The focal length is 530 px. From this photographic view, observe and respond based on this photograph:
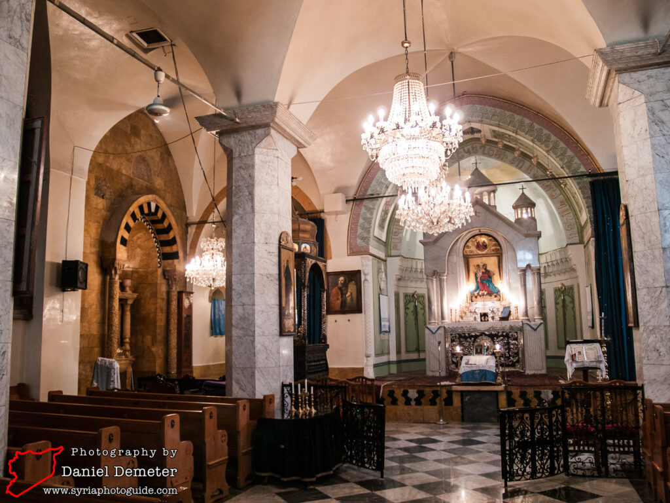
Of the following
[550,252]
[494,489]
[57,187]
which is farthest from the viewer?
[550,252]

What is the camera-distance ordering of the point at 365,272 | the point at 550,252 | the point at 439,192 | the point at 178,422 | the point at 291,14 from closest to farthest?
the point at 178,422, the point at 291,14, the point at 439,192, the point at 365,272, the point at 550,252

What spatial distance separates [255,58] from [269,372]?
355 cm

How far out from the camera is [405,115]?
6176 millimetres

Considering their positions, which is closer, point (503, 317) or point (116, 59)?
point (116, 59)

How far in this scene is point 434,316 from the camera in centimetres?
1253

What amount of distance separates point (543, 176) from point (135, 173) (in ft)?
28.4

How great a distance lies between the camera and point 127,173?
33.1 feet

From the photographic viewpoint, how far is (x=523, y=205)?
49.3 ft

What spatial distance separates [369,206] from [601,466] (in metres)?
6.90

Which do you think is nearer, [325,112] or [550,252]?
[325,112]

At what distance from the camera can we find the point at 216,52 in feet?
20.2

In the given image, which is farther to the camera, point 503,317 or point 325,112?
point 503,317

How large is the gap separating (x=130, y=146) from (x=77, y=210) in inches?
101

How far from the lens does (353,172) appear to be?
1085 centimetres

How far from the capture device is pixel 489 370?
9055 millimetres

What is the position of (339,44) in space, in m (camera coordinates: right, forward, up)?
(0.06, 6.79, 2.63)

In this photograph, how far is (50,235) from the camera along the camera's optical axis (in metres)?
7.47

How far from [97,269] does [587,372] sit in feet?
26.5

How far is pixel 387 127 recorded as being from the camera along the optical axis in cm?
612

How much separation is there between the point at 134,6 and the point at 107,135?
328 cm

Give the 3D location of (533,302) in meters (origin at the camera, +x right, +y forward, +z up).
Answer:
(4.52, 12.12, -1.17)

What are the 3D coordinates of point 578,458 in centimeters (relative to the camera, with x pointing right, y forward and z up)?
(260, 568, -220)
